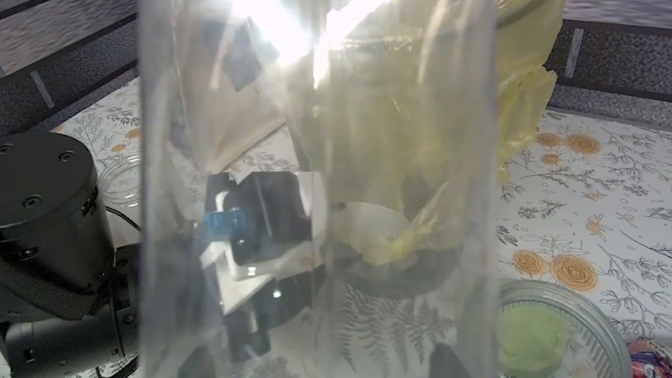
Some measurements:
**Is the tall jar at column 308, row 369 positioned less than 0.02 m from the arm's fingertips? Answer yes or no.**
no

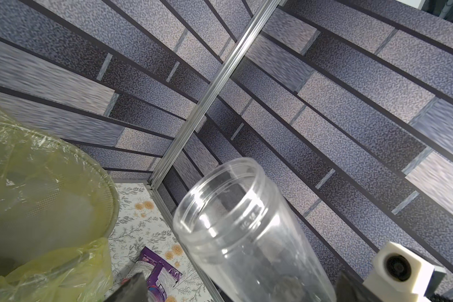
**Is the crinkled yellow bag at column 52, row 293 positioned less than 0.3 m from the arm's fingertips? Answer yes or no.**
yes

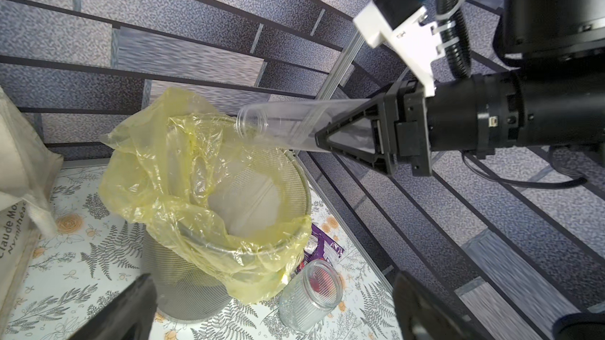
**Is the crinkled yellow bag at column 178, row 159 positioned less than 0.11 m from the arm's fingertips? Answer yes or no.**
no

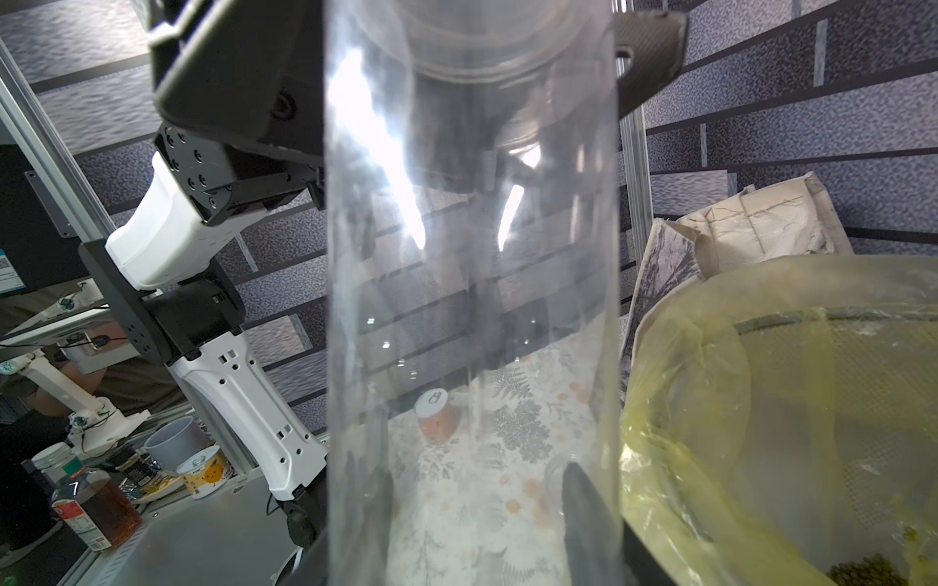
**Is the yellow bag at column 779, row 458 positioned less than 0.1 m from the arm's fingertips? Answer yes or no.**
no

